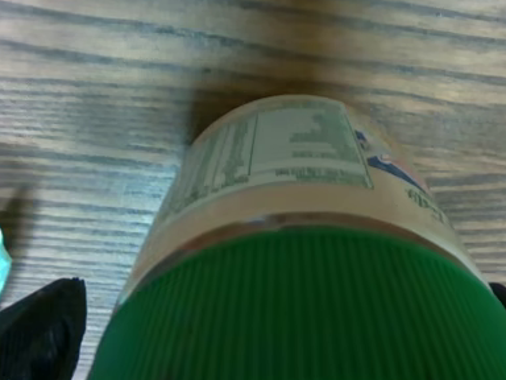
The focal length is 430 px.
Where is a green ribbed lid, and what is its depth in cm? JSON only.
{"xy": [322, 305], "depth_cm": 5.5}
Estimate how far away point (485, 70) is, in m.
0.110
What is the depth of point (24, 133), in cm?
11.6
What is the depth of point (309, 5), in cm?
10.3
